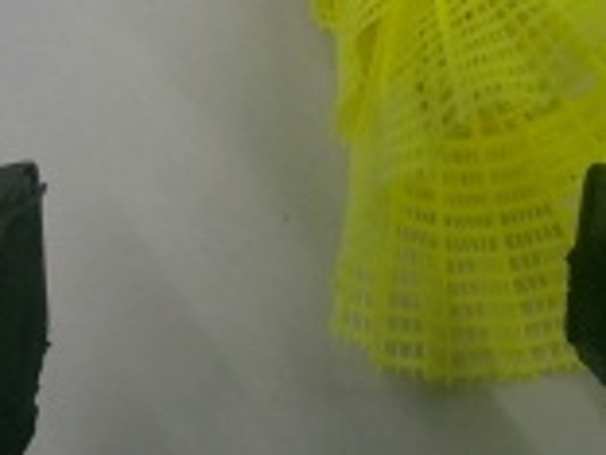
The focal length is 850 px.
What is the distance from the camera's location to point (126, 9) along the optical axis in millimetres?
152

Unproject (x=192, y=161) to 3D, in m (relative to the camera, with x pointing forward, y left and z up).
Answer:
(0.137, 0.018, 0.011)

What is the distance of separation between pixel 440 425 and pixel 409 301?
1.7 centimetres

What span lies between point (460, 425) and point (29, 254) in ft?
0.21

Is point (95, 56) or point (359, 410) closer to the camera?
point (359, 410)

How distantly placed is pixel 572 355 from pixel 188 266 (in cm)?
5.7

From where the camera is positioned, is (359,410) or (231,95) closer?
(359,410)

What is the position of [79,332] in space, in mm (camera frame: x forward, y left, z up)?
(121, 32, -15)

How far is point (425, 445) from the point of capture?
0.12 meters

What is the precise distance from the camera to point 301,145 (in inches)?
5.50

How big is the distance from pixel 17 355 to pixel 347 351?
0.173ft

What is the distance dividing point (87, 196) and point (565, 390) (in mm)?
76

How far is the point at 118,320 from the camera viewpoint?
0.12m

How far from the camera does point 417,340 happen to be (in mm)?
123

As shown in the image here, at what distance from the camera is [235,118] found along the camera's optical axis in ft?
0.46

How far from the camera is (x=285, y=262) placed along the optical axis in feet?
0.42

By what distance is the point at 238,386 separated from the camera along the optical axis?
119 mm

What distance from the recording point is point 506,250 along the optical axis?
0.12 m

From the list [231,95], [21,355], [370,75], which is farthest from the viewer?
[231,95]

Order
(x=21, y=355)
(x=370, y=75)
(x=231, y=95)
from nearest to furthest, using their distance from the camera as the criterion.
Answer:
(x=21, y=355)
(x=370, y=75)
(x=231, y=95)

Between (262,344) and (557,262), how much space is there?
0.04m

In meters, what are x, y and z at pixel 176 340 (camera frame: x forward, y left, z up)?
(0.122, 0.018, -0.016)

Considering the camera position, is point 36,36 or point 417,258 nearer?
point 417,258
